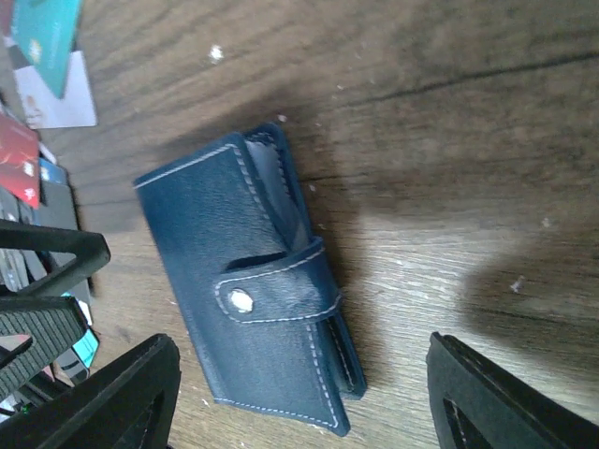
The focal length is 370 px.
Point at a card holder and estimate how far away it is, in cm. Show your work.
Pixel: (258, 295)
Edges: (204, 147), (303, 421)
Size in pixels = √((303 − 204)² + (421 − 147)²) = 291 px
Physical size ≈ 10.1 cm
Depth = focal length × physical size ÷ size in pixels = 370 × 10.1 ÷ 291 = 12.8 cm
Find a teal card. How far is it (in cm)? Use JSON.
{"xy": [44, 23], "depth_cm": 18.5}
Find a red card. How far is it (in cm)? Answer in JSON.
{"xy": [20, 147], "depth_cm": 24.6}
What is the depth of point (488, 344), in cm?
10.2
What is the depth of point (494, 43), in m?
0.080
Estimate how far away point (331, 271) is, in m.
0.126
